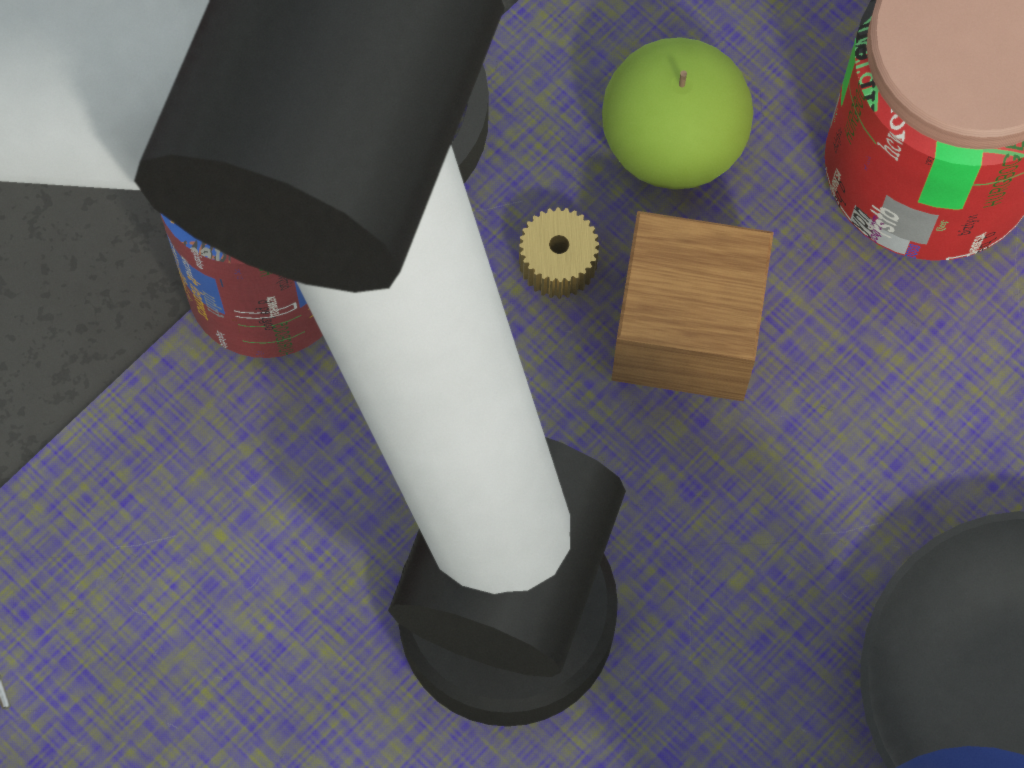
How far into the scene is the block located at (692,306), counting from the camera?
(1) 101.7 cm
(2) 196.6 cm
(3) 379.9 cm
(1)

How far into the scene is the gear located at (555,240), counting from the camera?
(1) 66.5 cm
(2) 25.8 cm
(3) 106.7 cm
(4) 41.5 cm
(3)

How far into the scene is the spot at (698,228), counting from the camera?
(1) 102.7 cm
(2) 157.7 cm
(1)

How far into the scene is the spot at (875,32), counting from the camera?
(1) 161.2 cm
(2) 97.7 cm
(2)

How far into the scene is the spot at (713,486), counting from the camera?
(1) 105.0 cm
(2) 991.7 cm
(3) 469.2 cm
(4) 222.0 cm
(1)

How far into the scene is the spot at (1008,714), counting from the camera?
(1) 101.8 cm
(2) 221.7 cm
(1)

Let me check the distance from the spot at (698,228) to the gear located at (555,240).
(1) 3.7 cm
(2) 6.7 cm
(2)

